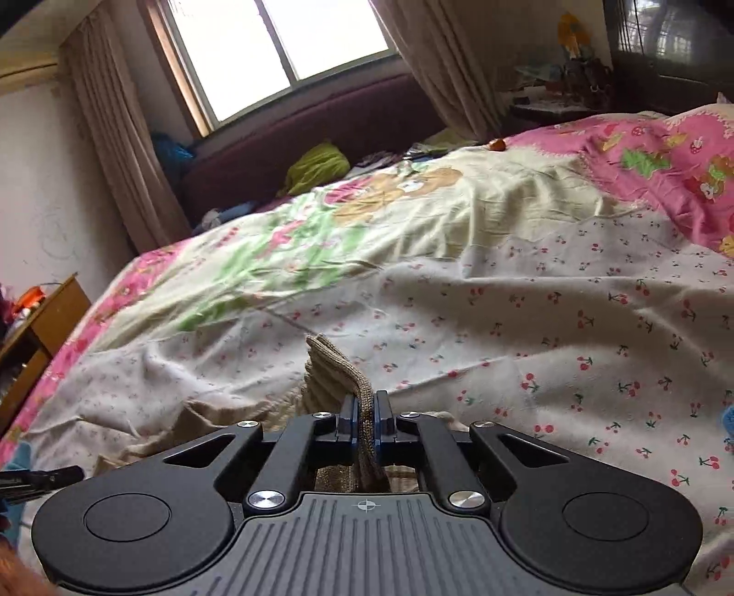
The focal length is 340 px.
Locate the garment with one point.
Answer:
(334,366)

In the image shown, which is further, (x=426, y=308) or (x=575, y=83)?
(x=575, y=83)

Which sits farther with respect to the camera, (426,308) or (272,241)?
(272,241)

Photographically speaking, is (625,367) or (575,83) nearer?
(625,367)

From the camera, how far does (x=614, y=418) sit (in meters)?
0.18

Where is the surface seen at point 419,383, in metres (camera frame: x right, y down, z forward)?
(0.041, 0.052, 0.264)

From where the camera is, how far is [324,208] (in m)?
0.77

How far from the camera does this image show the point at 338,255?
0.49 m

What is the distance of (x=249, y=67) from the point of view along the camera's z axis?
1.73 m

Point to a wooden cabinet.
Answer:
(41, 321)

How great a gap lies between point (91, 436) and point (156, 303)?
35.9 cm

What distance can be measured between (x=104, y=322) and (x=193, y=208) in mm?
1466

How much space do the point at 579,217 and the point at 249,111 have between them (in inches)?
83.03

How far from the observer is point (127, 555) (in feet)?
0.11

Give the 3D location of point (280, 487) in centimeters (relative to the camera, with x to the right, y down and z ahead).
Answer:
(-1.7, 3.4, 6.0)

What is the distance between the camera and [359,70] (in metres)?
1.61

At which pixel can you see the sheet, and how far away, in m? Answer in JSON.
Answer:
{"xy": [550, 321], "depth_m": 0.250}

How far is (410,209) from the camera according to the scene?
0.56 meters

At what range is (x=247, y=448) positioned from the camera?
76 mm

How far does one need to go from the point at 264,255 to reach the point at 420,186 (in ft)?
1.12
